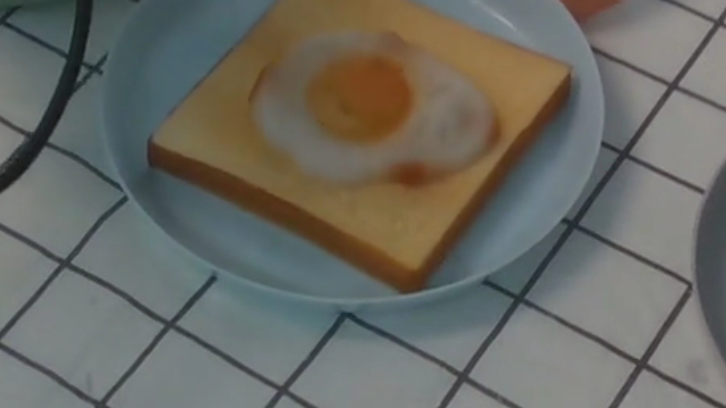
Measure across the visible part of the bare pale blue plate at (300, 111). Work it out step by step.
Real span: about 19.0 cm
Edge pixels: (100, 111), (602, 111)
Span in the image = 602 - 100 = 502 px
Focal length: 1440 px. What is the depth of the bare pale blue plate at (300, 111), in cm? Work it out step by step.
Distance = focal length * real span / span in the image = 1440 * 19.0 / 502 = 54.5 cm
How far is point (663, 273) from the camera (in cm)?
52.3
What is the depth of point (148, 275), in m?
0.53
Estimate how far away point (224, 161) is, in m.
0.53
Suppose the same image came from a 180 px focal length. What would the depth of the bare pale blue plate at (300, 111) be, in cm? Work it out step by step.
Distance = focal length * real span / span in the image = 180 * 19.0 / 502 = 6.8 cm
